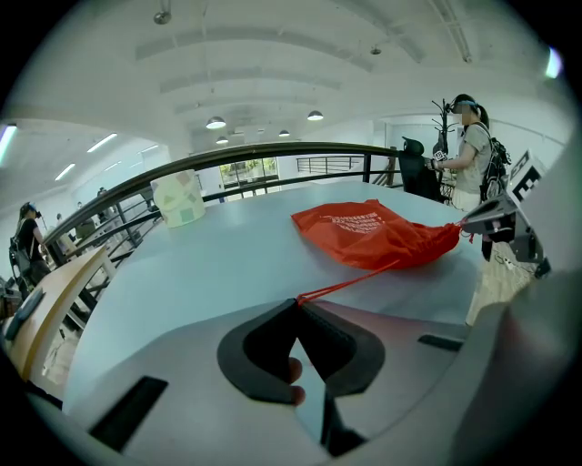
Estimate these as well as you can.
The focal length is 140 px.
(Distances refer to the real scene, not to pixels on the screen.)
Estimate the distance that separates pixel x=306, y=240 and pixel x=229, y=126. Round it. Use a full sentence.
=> As the crow flies, pixel x=306, y=240 to pixel x=229, y=126 is 21 feet.
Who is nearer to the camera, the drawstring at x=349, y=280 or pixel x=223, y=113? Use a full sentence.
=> Out of the drawstring at x=349, y=280 and pixel x=223, y=113, closest to the camera is the drawstring at x=349, y=280.
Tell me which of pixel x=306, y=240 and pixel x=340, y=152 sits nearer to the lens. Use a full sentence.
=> Depth-wise, of pixel x=306, y=240 and pixel x=340, y=152, the nearer is pixel x=306, y=240.
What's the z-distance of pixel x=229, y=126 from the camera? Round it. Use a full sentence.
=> Judging by eye, pixel x=229, y=126 is 15 feet from the camera.
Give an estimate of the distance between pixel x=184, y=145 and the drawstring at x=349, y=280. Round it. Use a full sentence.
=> Going straight from pixel x=184, y=145 to the drawstring at x=349, y=280 covers 22 feet.
